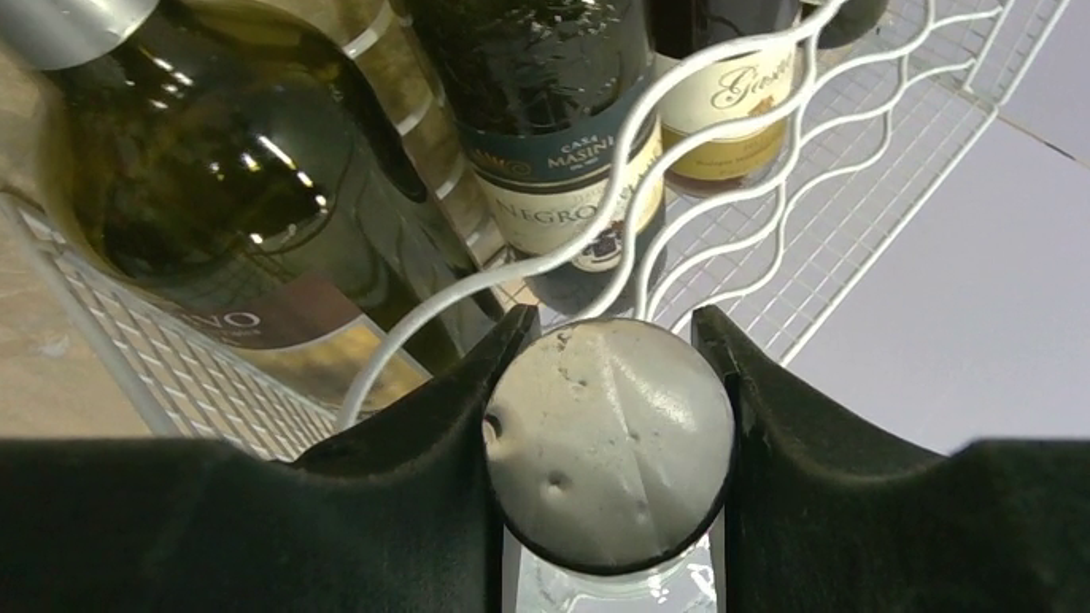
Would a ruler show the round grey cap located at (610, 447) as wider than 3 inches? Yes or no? no
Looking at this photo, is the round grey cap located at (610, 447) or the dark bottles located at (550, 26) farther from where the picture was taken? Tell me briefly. The dark bottles, by depth.
